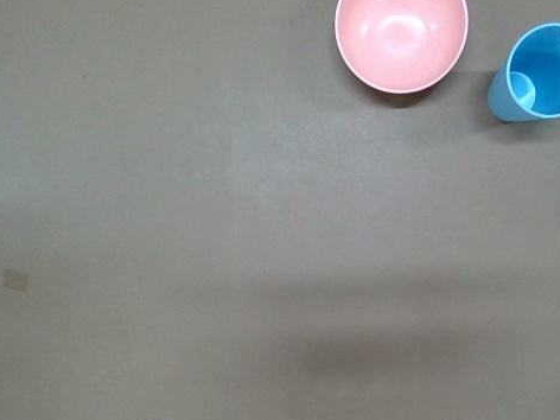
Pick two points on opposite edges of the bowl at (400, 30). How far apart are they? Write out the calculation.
True size ≈ 13.4 cm
Edge pixels: (336, 37), (465, 37)
Size in the image = 465 − 336 = 129 px
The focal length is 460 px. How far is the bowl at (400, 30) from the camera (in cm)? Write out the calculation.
Depth = focal length × true size ÷ size in the image = 460 × 13.4 ÷ 129 = 47.8 cm
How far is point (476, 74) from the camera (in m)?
0.519
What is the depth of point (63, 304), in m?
0.566
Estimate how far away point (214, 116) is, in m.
0.531
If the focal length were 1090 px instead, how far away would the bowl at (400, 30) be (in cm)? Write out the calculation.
Depth = focal length × true size ÷ size in the image = 1090 × 13.4 ÷ 129 = 113.2 cm
